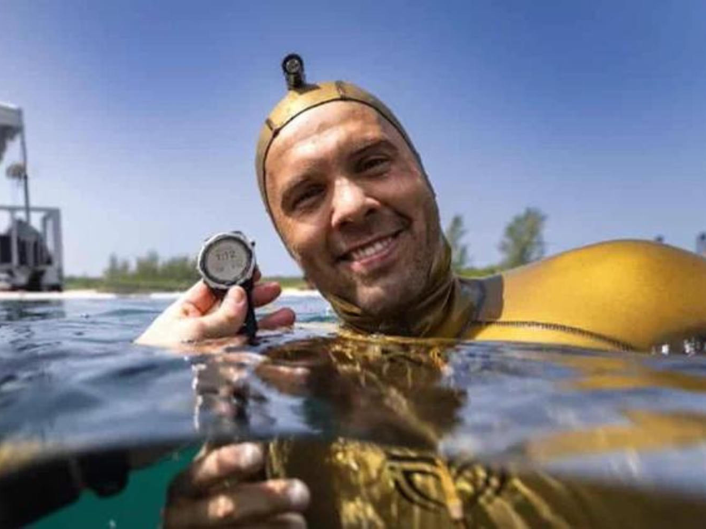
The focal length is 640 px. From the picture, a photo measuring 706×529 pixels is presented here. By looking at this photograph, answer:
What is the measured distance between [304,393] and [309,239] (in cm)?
100

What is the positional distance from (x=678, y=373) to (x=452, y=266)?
1312 millimetres

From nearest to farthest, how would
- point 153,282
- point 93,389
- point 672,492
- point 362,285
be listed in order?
point 672,492, point 93,389, point 362,285, point 153,282

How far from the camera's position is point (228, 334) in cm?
278

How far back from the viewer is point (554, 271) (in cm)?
325

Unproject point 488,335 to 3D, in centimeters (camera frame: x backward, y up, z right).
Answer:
(-321, -36, 68)

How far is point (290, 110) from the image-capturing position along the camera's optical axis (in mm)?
3564

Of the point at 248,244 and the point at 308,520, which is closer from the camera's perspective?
the point at 308,520

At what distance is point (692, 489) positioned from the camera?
6.95ft

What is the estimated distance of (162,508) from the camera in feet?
6.36

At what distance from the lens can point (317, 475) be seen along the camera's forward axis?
7.30ft

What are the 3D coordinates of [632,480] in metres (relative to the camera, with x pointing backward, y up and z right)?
(-2.07, -0.70, 0.90)

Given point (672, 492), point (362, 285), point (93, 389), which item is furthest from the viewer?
point (362, 285)

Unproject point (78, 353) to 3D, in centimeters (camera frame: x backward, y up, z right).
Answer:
(-343, -48, -147)

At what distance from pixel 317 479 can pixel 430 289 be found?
4.46ft

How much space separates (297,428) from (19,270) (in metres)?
15.6

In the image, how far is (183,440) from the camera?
2309 mm

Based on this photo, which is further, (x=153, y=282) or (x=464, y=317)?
(x=153, y=282)

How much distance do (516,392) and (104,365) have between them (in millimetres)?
1825

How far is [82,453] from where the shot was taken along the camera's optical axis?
2126 millimetres

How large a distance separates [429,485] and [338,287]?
1448mm

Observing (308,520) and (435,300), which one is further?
(435,300)

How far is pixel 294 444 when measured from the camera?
89.6 inches
